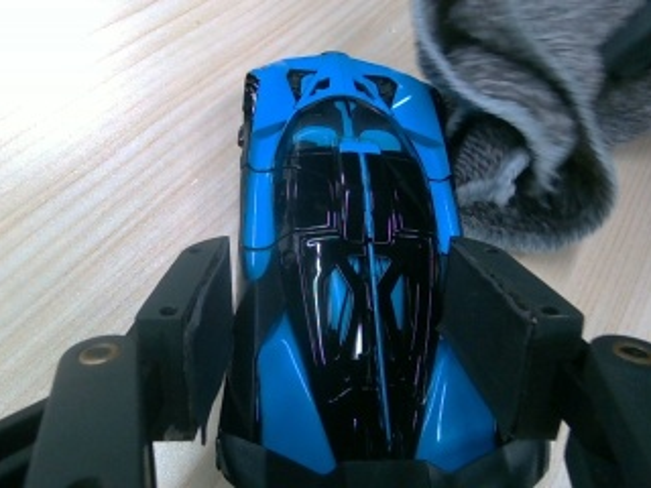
Measured point to point, the cloth @ (517, 112) and the spot at (531, 236) are 4 centimeters apart.
Measured point to point, the spot at (499, 139) and the spot at (344, 415) are 10 centimeters apart.
Depth comparison of the cloth @ (517, 112) and the spot at (216, 306): the farther is the cloth @ (517, 112).
distance from the spot at (450, 139) to the spot at (558, 35) is roughly 4 centimeters
Seen from the camera, of the spot at (450, 139) and the spot at (344, 415) the further one is the spot at (450, 139).
The estimated depth of the spot at (531, 236) from the camera is 15 centimeters.
